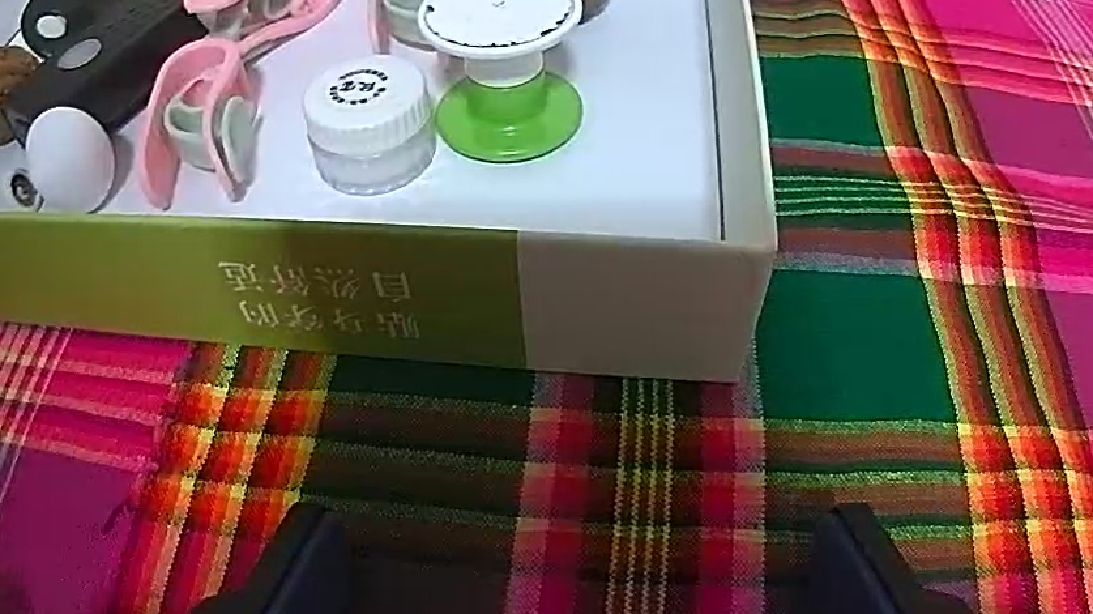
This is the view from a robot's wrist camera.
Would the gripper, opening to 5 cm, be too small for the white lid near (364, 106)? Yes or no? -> no
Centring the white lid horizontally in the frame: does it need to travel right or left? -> right
